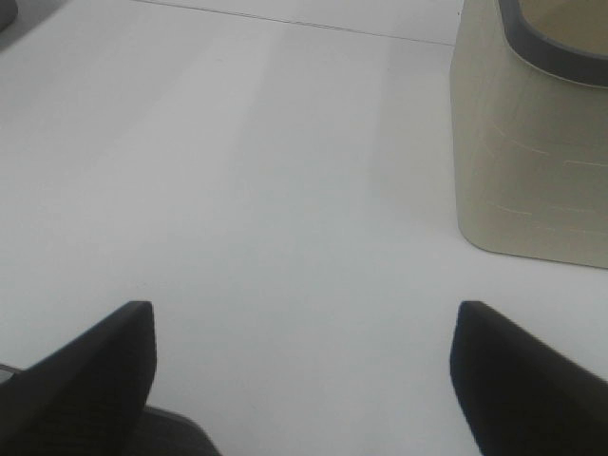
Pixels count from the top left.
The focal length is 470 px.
Question: Tell me the distance from the viewpoint to point (509,63). (in cm) Round it. Reply in plain English.
Answer: Approximately 31cm.

Question: Point (183,396): less than 40cm from camera?
Answer: yes

Question: Which is farther away in this picture, point (566,223) or point (118,84)? Reply in plain English.
Answer: The farther one is point (118,84).

Question: For this image, determine the depth of point (234,43). (in cm) Round it. Reply in plain English.
Answer: 63cm from the camera.

Question: Say the depth of point (158,213). (in cm) Round it. Reply in plain English.
Answer: 45cm, roughly.

Question: Estimate, in the real 3D scene, the distance from point (566,223) to point (509,63). (in cm) Round it. Reply in plain English.
Answer: 14cm

